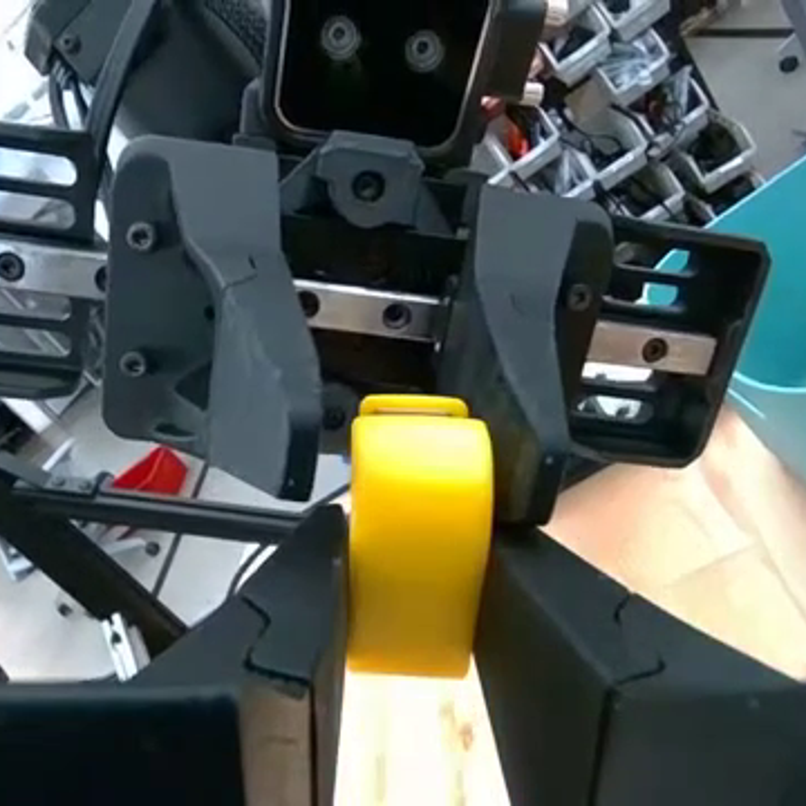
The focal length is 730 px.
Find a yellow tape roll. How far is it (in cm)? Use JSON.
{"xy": [422, 457], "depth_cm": 9.0}
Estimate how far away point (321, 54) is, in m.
0.162
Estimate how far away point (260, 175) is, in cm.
13.8
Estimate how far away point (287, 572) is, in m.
0.080
